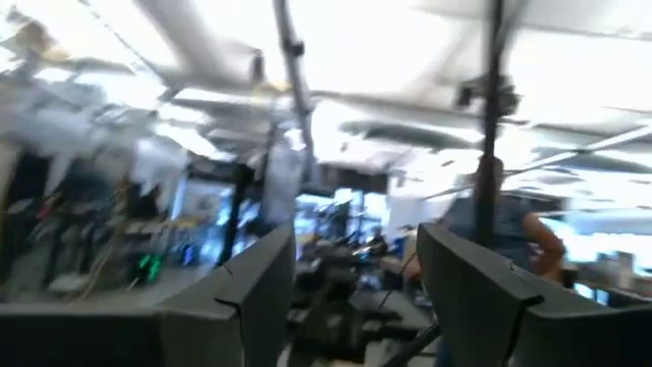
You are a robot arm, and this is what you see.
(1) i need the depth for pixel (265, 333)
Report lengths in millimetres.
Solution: About 73 mm
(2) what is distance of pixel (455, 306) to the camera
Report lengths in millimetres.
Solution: About 83 mm
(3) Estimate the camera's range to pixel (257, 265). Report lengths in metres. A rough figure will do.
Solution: About 0.08 m
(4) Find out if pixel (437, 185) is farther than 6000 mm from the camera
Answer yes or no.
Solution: No
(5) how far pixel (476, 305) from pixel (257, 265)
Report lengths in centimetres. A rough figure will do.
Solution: About 5 cm
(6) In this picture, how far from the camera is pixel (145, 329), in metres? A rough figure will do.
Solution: About 0.04 m
